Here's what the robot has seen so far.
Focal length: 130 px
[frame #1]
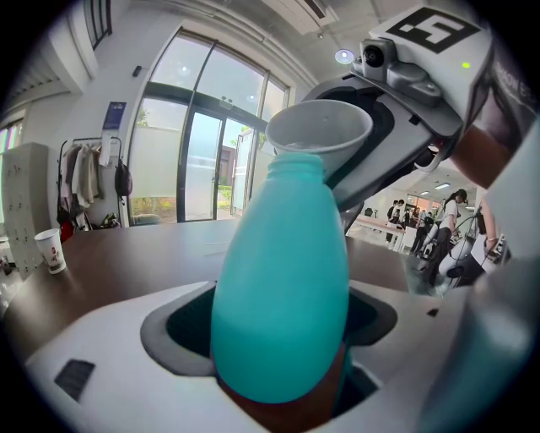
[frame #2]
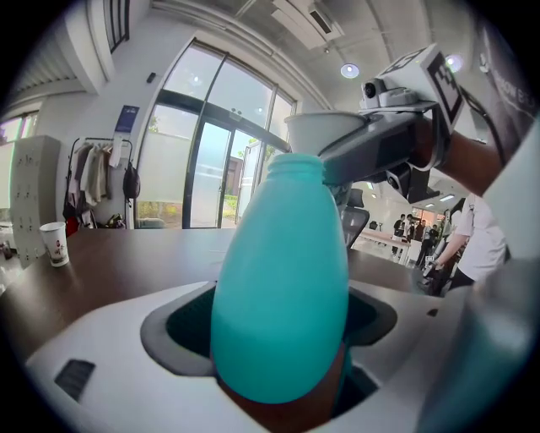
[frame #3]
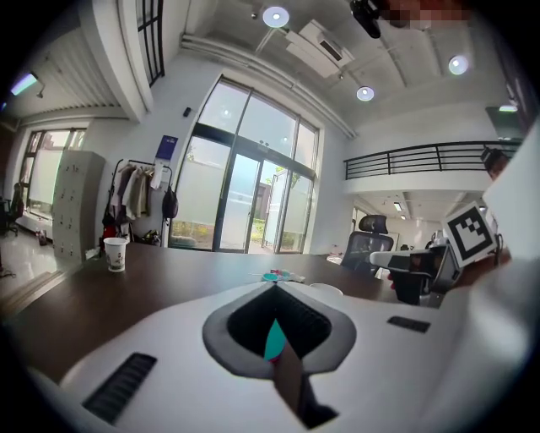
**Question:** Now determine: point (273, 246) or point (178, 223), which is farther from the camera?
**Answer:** point (273, 246)

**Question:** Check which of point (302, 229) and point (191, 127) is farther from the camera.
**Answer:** point (302, 229)

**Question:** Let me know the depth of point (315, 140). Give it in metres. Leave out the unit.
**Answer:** 3.66

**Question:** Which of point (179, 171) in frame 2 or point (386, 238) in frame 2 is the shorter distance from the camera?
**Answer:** point (386, 238) in frame 2

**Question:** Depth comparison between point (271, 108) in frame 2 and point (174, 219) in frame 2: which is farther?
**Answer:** point (271, 108) in frame 2

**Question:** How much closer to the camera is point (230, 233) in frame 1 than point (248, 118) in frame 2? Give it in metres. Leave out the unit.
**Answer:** 2.02

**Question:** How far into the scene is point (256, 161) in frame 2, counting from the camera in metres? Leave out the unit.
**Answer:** 2.98

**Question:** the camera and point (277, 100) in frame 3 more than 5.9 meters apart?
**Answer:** no

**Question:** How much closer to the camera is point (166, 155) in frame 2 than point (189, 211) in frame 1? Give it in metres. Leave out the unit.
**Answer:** 0.53

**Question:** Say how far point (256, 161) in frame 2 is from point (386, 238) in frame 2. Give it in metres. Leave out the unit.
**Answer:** 2.98

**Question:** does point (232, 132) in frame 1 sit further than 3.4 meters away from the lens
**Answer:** no

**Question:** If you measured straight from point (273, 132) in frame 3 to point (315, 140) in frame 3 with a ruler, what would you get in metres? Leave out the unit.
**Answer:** 1.54

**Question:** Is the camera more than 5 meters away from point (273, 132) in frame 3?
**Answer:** no

